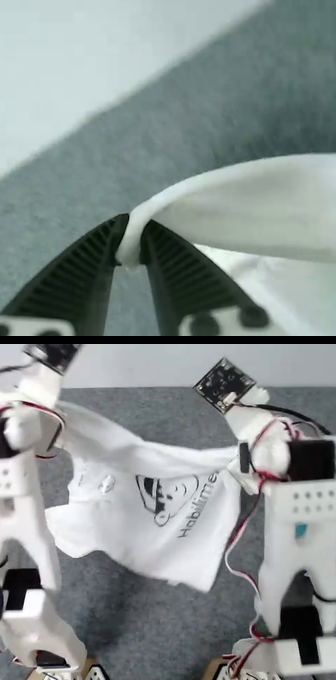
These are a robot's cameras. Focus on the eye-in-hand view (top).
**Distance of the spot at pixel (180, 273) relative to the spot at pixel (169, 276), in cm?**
0.4 cm

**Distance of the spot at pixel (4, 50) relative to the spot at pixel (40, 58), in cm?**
3.8 cm

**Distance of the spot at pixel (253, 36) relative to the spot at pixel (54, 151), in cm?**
30.6 cm

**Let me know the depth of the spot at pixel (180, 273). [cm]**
9.6 cm

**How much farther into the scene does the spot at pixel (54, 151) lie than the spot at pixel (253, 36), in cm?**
6.0 cm

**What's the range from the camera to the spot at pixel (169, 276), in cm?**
9.6 cm

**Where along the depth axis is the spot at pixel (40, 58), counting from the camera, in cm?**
36.1 cm

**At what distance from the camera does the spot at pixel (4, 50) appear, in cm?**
33.8 cm

